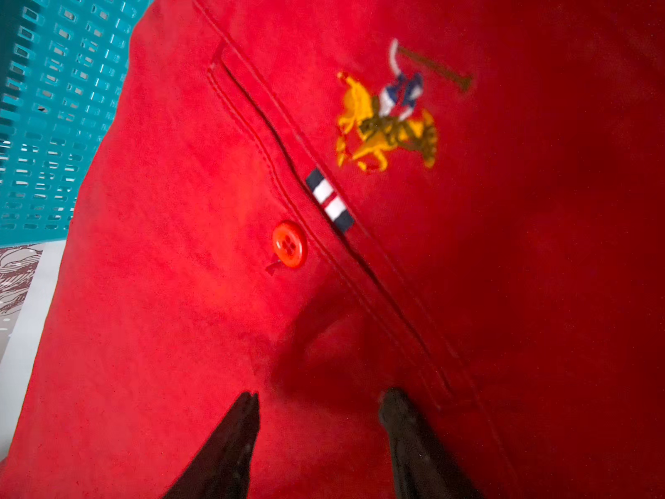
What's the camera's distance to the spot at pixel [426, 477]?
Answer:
0.065 m
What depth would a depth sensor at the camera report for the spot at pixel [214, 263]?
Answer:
0.120 m
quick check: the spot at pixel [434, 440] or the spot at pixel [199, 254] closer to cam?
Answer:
the spot at pixel [434, 440]
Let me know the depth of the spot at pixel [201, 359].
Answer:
0.124 m
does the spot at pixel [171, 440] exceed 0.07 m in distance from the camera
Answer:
yes
